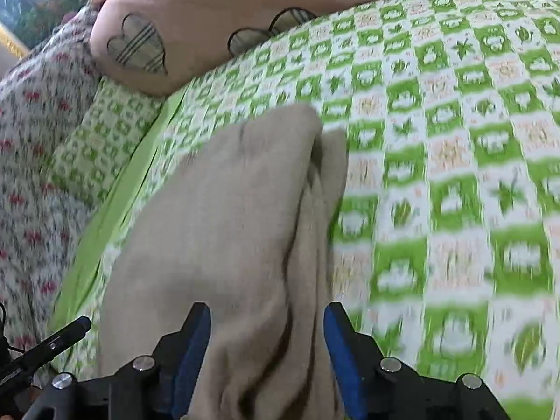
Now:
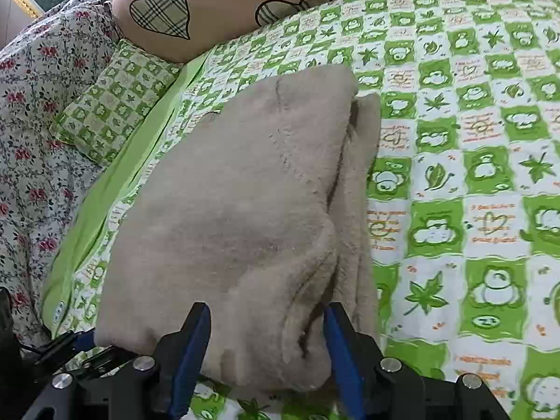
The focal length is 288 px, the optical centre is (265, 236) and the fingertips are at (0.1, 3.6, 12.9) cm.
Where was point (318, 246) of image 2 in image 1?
[273, 311]
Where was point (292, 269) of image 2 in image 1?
[250, 334]
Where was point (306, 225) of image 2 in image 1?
[263, 286]
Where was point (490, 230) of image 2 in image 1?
[453, 272]
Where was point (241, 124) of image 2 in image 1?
[212, 170]
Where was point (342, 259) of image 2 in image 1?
[296, 320]
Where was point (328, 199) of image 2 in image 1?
[285, 257]
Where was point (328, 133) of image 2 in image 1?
[286, 184]
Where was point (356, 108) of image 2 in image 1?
[320, 148]
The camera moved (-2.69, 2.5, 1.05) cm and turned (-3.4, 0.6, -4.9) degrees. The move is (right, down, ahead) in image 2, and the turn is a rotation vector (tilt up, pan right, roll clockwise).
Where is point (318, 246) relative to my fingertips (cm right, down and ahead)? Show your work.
Match in image 1: (273, 311)
Lens distortion: small
Corrected for the turn = (273, 311) rotated by (3.4, -0.6, 4.9) degrees = (264, 293)
Disparity in x = 264 − 318 = -54 px
Pixels from centre = 264 − 265 = -1 px
Depth = (focal length × move right − pixels from centre × move ahead) ÷ disparity = (288 × (-2.69) − (-1) × 1.05) ÷ (-54) = (-774.72 − (-1.05)) ÷ (-54) = -773.67 ÷ (-54) = 14.3 cm
Right of the camera = (x − centre x) × depth ÷ focal length = (318 − 265) × 14.3 ÷ 288 = 2.6 cm
Down from the camera = (y − centre y) × depth ÷ focal length = (246 − 236) × 14.3 ÷ 288 = 0.5 cm
From the fingertips = (right, down, depth) − fingertips = (2.6, 0.5, 14.3) − (0.1, 3.6, 12.9) = (2.5, -3.1, 1.4) cm
Between the fingers? no
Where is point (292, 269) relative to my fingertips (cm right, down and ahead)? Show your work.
Match in image 1: (250, 334)
Lens distortion: small
Corrected for the turn = (250, 334) rotated by (3.4, -0.6, 4.9) degrees = (240, 314)
Disparity in x = 240 − 292 = -52 px
Pixels from centre = 240 − 265 = -25 px
Depth = (focal length × move right − pixels from centre × move ahead) ÷ disparity = (288 × (-2.69) − (-25) × 1.05) ÷ (-52) = (-774.72 − (-26.25)) ÷ (-52) = -748.47 ÷ (-52) = 14.4 cm
Right of the camera = (x − centre x) × depth ÷ focal length = (292 − 265) × 14.4 ÷ 288 = 1.4 cm
Down from the camera = (y − centre y) × depth ÷ focal length = (269 − 236) × 14.4 ÷ 288 = 1.6 cm
From the fingertips = (right, down, depth) − fingertips = (1.4, 1.6, 14.4) − (0.1, 3.6, 12.9) = (1.3, -2.0, 1.5) cm
Between the fingers? no
